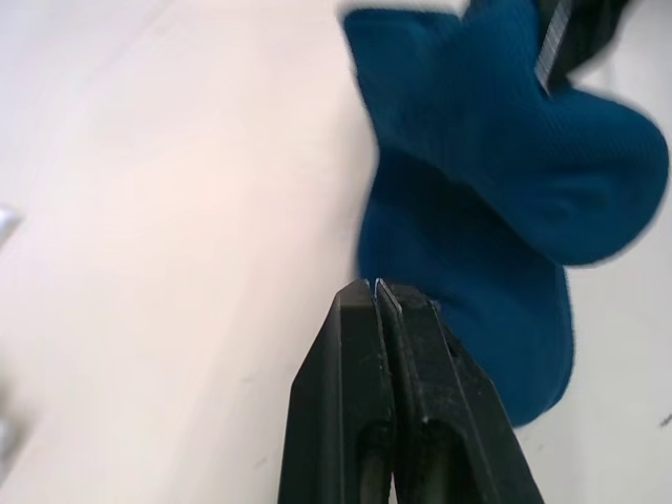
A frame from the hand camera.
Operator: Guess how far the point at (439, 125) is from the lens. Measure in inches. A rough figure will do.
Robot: Roughly 4 in.
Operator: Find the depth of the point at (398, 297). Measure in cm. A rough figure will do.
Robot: Roughly 8 cm.
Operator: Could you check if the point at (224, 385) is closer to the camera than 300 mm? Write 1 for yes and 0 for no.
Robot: 1
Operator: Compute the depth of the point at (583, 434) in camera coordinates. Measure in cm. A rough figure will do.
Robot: Roughly 13 cm.
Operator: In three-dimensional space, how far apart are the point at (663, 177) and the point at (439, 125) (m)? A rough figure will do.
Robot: Roughly 0.05 m.
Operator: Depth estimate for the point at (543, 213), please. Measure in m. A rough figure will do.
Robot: Roughly 0.10 m.
